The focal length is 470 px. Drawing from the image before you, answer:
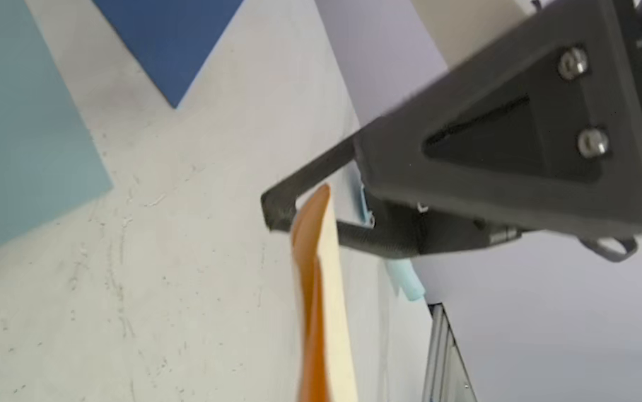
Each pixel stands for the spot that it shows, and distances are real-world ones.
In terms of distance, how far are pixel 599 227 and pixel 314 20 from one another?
53.6 cm

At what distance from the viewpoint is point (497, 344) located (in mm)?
838

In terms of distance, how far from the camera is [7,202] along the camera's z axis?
0.203 m

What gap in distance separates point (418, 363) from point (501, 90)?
1.838 feet

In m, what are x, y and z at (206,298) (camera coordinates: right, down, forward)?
(-0.072, 0.058, 0.301)

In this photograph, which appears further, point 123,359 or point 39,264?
point 123,359

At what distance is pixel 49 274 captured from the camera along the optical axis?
0.213m

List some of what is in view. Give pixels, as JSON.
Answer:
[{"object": "letter paper", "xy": [322, 347]}]

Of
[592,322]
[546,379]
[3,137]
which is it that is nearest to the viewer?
[3,137]

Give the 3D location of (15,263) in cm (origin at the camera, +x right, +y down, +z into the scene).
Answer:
(-12.8, 2.5, 20.0)

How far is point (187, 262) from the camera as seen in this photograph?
292 millimetres

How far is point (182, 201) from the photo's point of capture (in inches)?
11.92

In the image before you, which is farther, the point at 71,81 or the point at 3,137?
the point at 71,81

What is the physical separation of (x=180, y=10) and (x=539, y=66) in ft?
0.931

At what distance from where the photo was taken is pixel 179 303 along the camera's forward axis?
27.8 centimetres

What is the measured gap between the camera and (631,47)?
131 millimetres

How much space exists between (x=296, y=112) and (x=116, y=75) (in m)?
0.230

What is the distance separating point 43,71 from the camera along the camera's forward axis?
0.770 ft
